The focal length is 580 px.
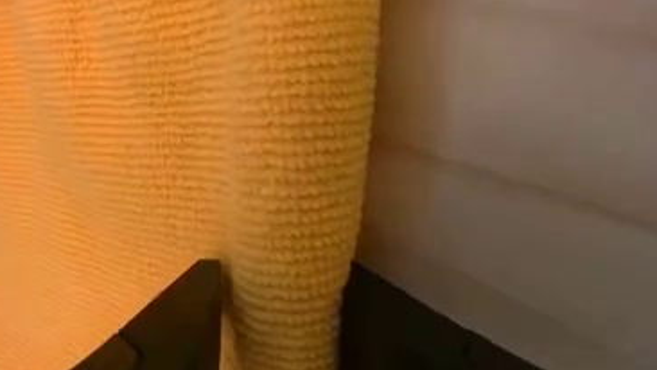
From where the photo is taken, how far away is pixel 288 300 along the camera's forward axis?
9.6cm

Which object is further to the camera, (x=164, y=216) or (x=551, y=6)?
(x=164, y=216)

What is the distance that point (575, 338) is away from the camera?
9.0cm

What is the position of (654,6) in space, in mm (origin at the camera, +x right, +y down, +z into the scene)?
(39, -22, 78)

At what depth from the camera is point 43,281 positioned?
0.487ft

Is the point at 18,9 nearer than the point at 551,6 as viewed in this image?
No

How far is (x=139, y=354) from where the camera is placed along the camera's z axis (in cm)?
6.6

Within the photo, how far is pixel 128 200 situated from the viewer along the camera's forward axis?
12.4 cm

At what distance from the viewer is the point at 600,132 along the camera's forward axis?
8.3 centimetres

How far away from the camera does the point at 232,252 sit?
0.335ft

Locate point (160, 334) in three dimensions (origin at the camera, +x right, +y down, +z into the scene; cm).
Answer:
(-2.1, 1.9, 7.1)

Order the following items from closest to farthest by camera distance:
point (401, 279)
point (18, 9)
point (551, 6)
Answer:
point (551, 6) → point (401, 279) → point (18, 9)

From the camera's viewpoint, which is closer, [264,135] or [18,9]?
[264,135]

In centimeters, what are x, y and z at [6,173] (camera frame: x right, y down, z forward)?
(-8.9, -0.3, 14.9)

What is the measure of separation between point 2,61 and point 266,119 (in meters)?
0.09

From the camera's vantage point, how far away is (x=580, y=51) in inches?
3.25

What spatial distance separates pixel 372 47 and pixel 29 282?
118mm

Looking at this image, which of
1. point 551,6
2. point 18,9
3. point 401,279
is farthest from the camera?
point 18,9

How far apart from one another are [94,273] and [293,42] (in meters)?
0.08

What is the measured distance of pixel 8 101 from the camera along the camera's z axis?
142 mm

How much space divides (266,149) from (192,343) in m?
0.03

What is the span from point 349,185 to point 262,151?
0.049ft

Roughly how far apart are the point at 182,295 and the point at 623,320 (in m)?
0.06
